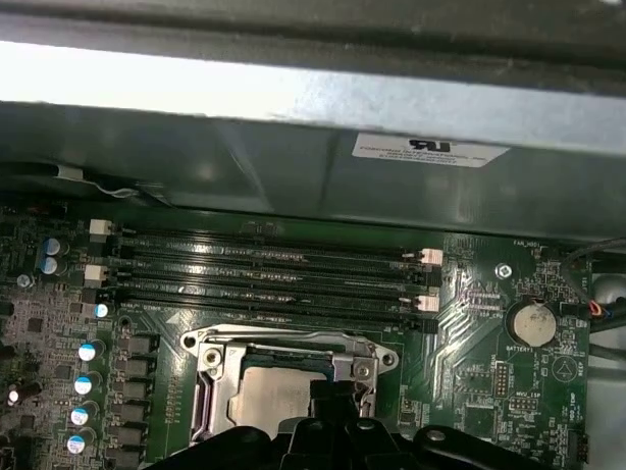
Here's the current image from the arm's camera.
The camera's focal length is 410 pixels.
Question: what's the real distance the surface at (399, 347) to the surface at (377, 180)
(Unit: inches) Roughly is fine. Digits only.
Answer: 4

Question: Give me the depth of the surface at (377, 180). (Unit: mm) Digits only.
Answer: 117

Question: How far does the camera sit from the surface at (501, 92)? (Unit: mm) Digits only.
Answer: 46

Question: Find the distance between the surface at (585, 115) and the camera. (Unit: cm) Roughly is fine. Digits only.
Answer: 5

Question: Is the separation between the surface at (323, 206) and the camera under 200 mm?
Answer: yes

